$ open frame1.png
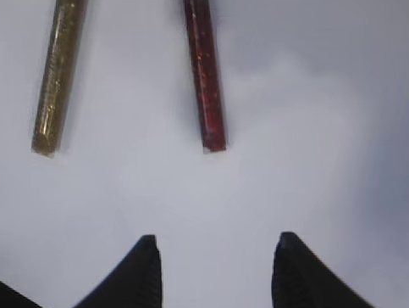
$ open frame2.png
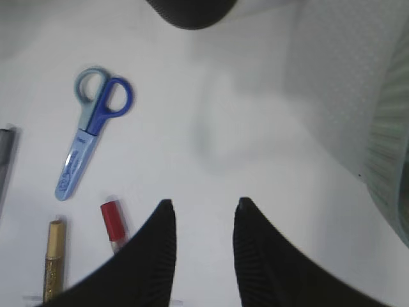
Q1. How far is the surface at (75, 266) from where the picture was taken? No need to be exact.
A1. 30 cm

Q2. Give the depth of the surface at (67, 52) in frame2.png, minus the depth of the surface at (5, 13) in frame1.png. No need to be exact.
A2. 4 cm

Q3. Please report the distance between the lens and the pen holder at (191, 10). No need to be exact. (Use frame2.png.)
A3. 23 cm

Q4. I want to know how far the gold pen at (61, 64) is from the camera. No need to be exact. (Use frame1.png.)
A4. 24 cm

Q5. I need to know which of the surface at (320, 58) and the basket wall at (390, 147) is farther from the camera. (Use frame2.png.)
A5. The surface at (320, 58)

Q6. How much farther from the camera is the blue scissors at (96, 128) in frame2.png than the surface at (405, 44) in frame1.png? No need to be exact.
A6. 5 cm

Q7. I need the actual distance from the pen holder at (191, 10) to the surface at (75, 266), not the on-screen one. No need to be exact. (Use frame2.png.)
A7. 25 cm

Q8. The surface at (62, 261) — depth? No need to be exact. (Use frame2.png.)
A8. 30 cm

